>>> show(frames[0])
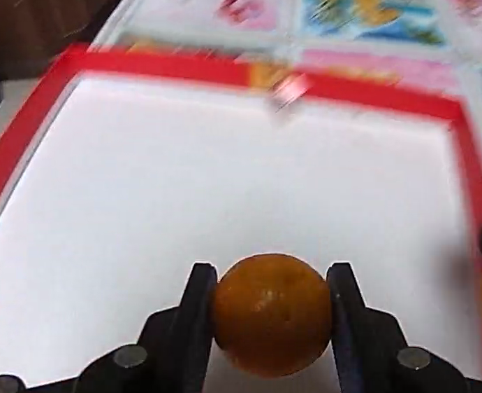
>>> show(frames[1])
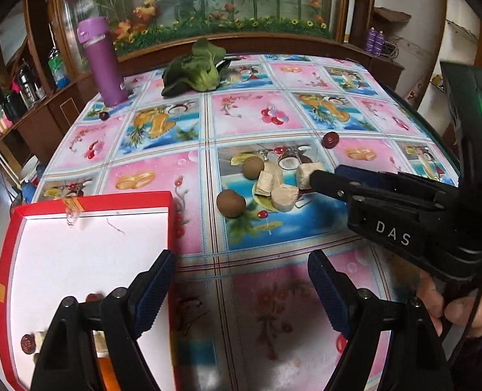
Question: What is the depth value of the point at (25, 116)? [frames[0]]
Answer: 22.8 centimetres.

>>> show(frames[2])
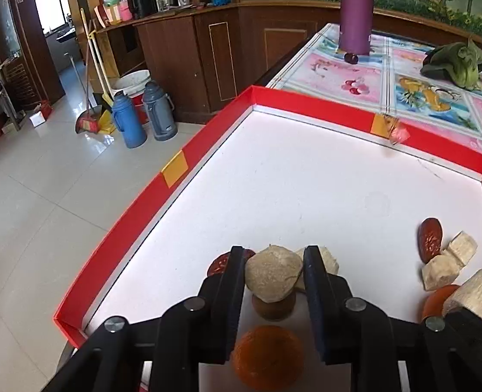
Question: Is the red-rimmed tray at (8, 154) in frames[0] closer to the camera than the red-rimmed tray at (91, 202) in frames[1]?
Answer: No.

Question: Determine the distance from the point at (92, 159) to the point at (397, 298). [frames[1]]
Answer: 41.9 centimetres.

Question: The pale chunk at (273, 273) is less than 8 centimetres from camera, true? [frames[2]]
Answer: No.

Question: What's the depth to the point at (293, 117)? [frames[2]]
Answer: 25.3 centimetres.

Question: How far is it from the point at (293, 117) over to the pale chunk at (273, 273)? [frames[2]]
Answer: 18.4 centimetres.

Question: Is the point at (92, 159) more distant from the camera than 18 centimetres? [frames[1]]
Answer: Yes.

